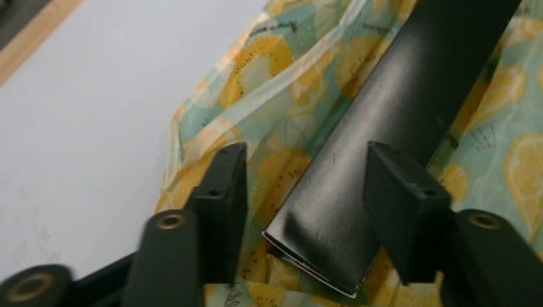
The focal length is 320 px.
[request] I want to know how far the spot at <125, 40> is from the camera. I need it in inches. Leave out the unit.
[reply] 11.8
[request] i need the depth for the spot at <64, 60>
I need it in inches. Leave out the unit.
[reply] 12.1
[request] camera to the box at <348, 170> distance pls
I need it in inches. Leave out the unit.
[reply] 5.9
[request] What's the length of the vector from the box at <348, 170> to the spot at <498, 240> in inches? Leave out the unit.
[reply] 3.5
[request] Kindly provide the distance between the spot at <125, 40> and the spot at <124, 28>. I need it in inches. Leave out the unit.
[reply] 0.6
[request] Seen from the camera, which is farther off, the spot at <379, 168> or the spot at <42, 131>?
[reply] spot at <42, 131>
